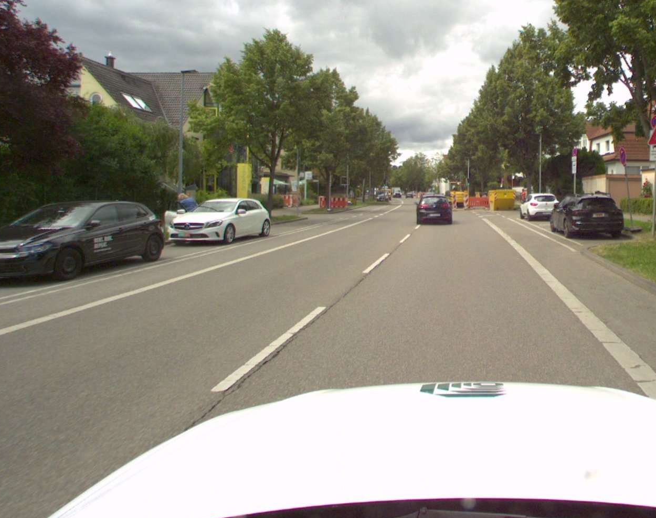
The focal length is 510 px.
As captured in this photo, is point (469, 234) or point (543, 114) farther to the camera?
point (543, 114)

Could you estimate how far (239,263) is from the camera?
40.2 ft

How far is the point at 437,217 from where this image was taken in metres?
23.0

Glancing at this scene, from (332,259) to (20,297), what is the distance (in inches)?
219

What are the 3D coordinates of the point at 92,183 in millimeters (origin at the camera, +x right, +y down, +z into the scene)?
(-8666, -3042, 22330)

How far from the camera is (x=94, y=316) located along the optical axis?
24.8ft

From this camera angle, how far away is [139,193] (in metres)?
26.0

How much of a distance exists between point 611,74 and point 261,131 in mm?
17254

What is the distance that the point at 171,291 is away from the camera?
923 centimetres

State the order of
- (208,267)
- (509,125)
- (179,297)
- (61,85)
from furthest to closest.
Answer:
(509,125) → (61,85) → (208,267) → (179,297)

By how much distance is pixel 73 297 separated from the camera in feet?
30.5

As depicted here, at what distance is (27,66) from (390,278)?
1500cm

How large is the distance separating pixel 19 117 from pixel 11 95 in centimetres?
121

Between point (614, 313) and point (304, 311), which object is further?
point (304, 311)

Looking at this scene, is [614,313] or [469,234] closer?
[614,313]

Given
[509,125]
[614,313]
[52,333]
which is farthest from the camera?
[509,125]

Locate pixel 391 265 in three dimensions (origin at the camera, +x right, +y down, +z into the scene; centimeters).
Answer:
(142, 15, 1100)

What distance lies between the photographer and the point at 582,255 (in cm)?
1100

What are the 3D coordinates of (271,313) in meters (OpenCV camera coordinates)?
(-0.63, 0.67, 7.13)

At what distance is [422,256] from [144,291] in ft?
19.4

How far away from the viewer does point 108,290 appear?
9.84 meters

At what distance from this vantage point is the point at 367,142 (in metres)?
41.6

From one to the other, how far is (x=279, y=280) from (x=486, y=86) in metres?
33.6
